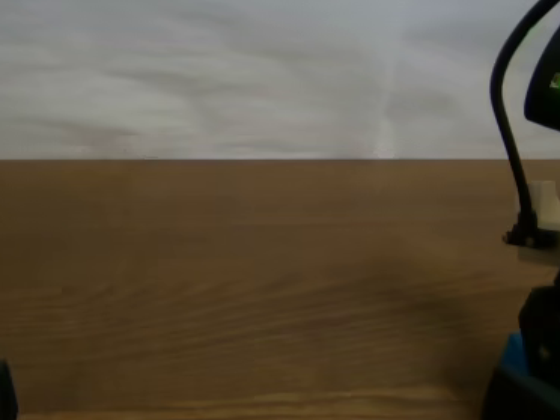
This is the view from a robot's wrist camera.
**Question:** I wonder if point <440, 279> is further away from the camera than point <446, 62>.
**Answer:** No

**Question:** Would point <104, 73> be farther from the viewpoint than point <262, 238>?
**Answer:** Yes

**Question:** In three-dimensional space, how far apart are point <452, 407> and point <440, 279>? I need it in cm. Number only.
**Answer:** 14.5

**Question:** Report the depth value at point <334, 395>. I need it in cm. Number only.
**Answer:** 31.8

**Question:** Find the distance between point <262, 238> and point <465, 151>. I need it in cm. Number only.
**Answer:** 37.2

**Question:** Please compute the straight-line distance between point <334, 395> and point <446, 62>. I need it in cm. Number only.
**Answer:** 47.3

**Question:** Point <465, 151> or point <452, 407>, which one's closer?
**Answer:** point <452, 407>

